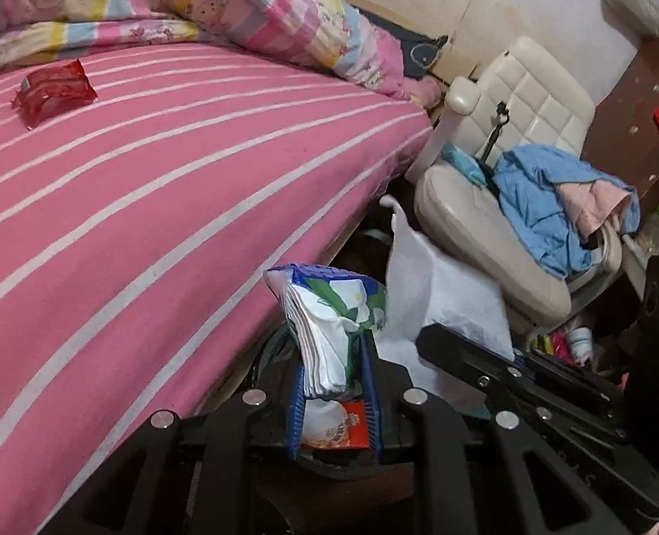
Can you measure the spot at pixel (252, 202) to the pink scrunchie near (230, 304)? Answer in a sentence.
The camera can't see the pink scrunchie from here.

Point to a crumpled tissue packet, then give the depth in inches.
(331, 317), 4.1 inches

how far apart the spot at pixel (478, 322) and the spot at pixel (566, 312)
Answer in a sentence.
I get 26.4 inches.

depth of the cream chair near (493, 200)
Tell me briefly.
Roughly 29.8 inches.

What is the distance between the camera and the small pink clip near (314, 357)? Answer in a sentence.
I'd need a view that shows the small pink clip, and this one doesn't.

